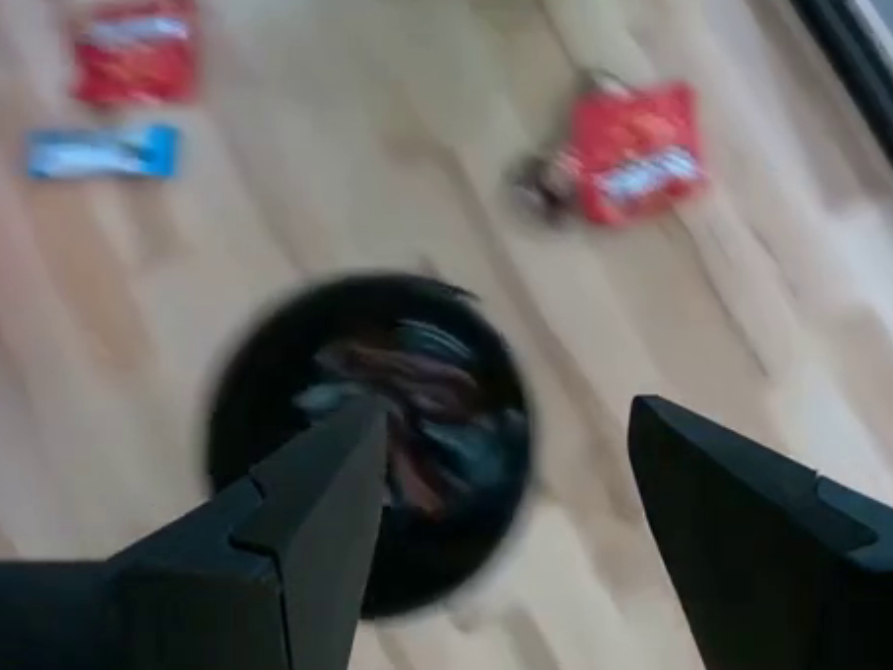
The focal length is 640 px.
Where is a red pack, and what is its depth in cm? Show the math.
Pixel: (135, 36)
Edges: (75, 54), (195, 47)
Size in the image = sqrt((195 - 75)**2 + (54 - 47)**2) = 120 px
Real size ~ 8.0 cm
Distance from the camera = focal length * real size / size in the image = 640 * 8.0 / 120 = 42.7 cm
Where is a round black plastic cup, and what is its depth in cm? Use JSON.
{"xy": [332, 304], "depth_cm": 30.8}
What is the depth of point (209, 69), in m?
0.411
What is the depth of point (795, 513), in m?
0.066
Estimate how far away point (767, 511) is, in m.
0.068
